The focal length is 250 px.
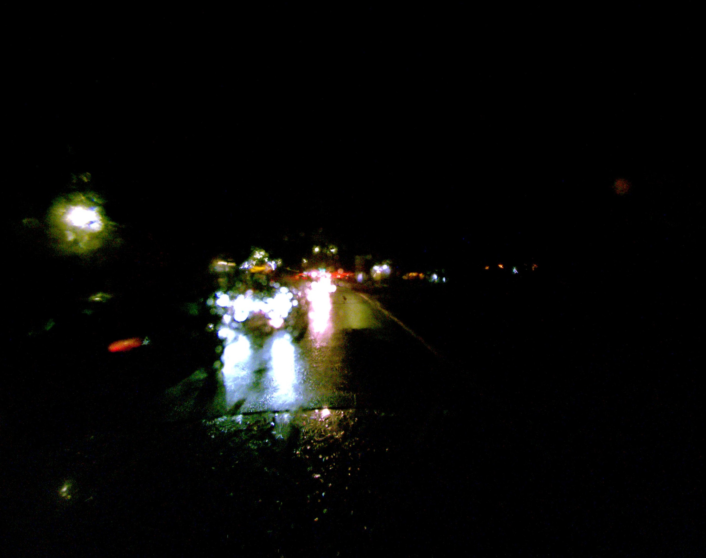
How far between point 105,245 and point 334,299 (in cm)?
1366

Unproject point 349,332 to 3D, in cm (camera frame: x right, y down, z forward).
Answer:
(-15, 163, 800)

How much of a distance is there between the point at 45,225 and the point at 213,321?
1117 cm

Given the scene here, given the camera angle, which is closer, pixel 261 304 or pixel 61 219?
pixel 261 304

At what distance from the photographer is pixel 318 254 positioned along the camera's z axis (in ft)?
262

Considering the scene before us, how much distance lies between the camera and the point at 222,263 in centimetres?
2189

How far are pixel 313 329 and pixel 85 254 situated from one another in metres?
11.3

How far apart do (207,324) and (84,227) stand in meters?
12.1

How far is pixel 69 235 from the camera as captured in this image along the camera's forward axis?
10.5m

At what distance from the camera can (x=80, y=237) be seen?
11.0 meters

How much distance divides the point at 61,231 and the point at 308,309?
10822mm

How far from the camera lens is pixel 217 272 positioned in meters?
22.0

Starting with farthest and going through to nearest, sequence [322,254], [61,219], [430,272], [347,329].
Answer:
[322,254] > [430,272] > [61,219] > [347,329]

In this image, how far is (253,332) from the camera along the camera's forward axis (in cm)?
860

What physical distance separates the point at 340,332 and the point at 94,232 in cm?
1277

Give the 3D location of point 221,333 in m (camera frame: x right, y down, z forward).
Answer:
(-2.44, 0.94, 4.56)

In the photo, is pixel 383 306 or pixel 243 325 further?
pixel 383 306

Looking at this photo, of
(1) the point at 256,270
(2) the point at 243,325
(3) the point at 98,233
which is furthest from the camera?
(1) the point at 256,270

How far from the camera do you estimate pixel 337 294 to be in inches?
1011

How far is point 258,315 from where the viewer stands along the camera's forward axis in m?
8.69

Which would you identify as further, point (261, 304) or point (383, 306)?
point (383, 306)

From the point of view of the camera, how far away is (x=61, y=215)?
10.2 meters

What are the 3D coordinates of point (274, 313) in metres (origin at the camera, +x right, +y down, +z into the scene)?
(-2.87, 1.14, 8.88)
